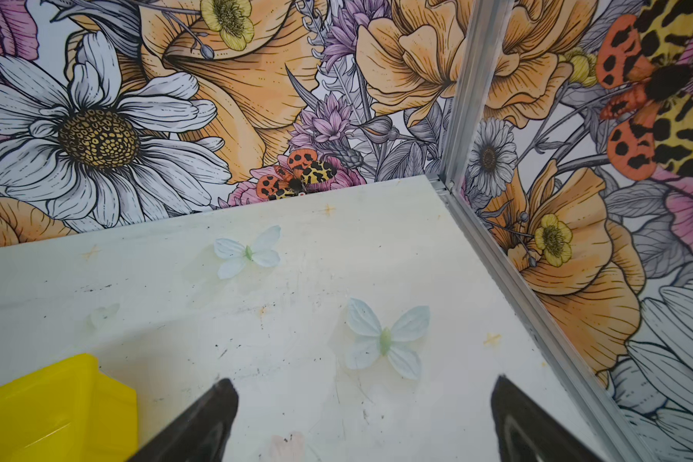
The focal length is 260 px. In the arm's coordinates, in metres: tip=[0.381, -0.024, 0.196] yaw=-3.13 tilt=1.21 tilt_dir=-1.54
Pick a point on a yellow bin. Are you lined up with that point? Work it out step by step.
Yellow bin: pixel (88, 411)
Where the gripper would land if it went straight down: (368, 455)
Gap right in the picture ≈ -0.219 m
Gap up in the picture ≈ 0.022 m
Picture right, in the arm's axes = (cos(yaw), sin(yaw)) = (cos(-3.13), sin(-3.13)) = (-1.000, -0.012)
Picture up, in the arm's axes = (-sin(yaw), cos(yaw)) = (0.012, -1.000)
Move = gap right × picture right + gap up × picture up = -0.219 × (-1.000, -0.012) + 0.022 × (0.012, -1.000) = (0.219, -0.019) m
Goal = tip + move = (0.381, -0.024) + (0.219, -0.019) = (0.600, -0.043) m
Length of the move = √(0.219² + (-0.019)²) = 0.220 m
Lined up (within 0.02 m)? 0.220 ≥ 0.02, so no
